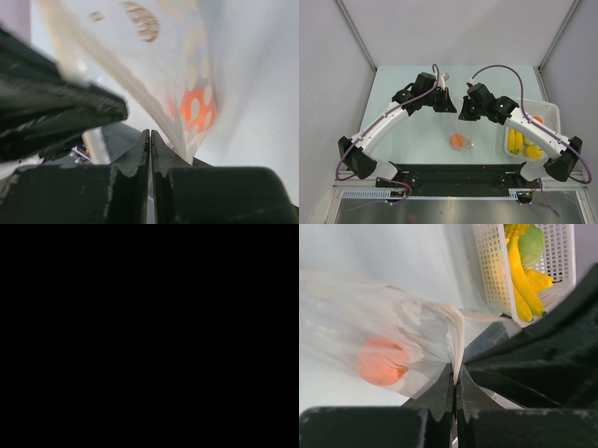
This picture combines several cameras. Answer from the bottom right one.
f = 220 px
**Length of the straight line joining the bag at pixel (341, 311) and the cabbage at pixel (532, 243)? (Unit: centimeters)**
38.4 cm

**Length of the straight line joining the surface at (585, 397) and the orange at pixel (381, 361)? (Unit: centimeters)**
27.2 cm

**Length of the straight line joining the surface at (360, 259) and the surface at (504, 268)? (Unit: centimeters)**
23.9 cm

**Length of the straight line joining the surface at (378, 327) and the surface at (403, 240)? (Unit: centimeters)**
16.0 cm

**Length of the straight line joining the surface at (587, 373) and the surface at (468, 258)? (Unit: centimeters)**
39.4 cm

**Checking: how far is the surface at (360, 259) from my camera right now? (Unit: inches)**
13.6 in

